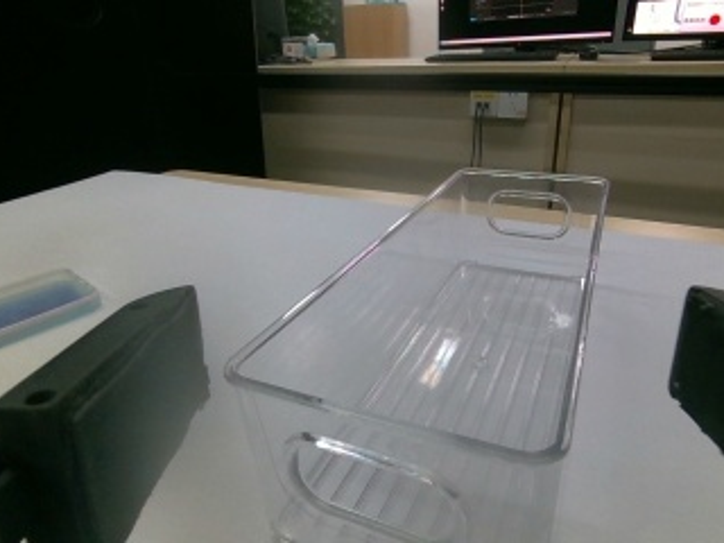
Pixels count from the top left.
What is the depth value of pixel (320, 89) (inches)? The camera is 65.0in from pixel (320, 89).
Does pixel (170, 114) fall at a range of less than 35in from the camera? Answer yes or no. No.
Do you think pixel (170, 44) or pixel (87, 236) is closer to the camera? Pixel (87, 236) is nearer.
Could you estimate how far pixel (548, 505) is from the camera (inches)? That's 4.5in.
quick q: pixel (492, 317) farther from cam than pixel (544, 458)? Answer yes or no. Yes.
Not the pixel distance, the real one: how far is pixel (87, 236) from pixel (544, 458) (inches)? I'd say 19.1in.
